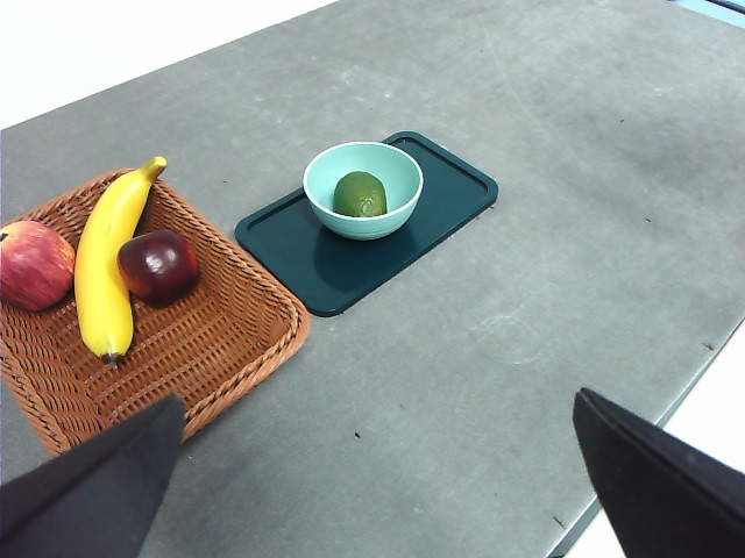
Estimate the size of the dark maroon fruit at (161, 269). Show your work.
Real span: about 5.9 cm
Edge pixels: (144, 235), (176, 299)
Apparent span = sqrt((176 - 144)^2 + (299 - 235)^2) = 72 px
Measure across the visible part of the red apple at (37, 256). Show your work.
Real span: about 7.5 cm
Edge pixels: (37, 222), (37, 310)
Apparent span = 310 - 222 = 88 px
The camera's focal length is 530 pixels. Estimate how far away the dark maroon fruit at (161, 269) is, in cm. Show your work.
Depth = focal length * real span / apparent span = 530 * 5.9 / 72 = 43.4 cm
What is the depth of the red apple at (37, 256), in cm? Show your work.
Depth = focal length * real span / apparent span = 530 * 7.5 / 88 = 45.2 cm
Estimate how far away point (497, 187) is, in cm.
58.1
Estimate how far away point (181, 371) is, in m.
0.439
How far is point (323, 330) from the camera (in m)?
0.477
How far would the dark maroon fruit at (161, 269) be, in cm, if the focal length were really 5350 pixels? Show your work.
Depth = focal length * real span / apparent span = 5350 * 5.9 / 72 = 438.4 cm
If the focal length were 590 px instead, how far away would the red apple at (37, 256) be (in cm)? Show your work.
Depth = focal length * real span / apparent span = 590 * 7.5 / 88 = 50.3 cm
